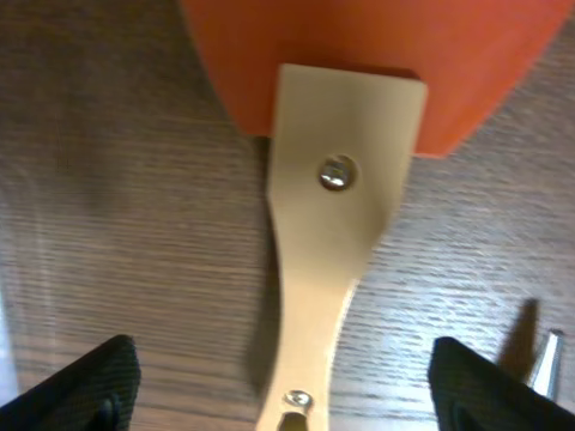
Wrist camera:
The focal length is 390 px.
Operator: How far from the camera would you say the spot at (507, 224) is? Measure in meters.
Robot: Depth: 0.119 m.
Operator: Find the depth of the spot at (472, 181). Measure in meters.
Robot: The depth is 0.115 m.
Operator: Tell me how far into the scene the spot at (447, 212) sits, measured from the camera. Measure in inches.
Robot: 4.7 in from the camera.
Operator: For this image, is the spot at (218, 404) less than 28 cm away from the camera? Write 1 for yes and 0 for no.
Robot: 1
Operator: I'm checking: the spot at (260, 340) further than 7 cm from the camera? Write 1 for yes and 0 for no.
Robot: 1
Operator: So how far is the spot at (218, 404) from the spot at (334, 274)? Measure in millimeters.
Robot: roughly 79 mm
